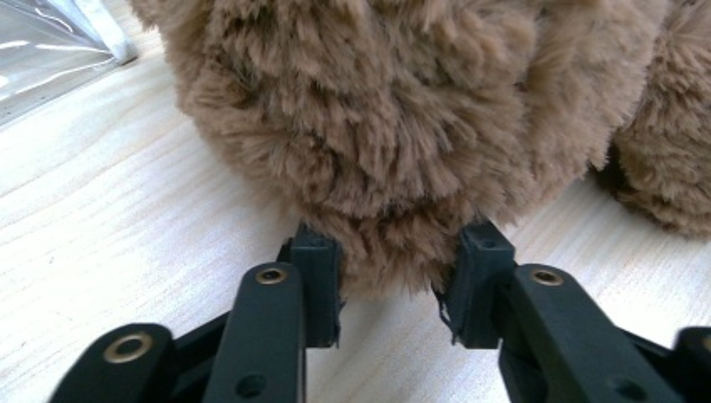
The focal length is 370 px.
### What's the depth to the spot at pixel [443, 267] (centimeters)?
8.8 centimeters

### Which lies at a shorter distance from the camera: the spot at pixel [399, 388] or the spot at pixel [160, 183]?
The spot at pixel [399, 388]

### Tell which is farther away: the spot at pixel [488, 158] or the spot at pixel [64, 151].
The spot at pixel [64, 151]

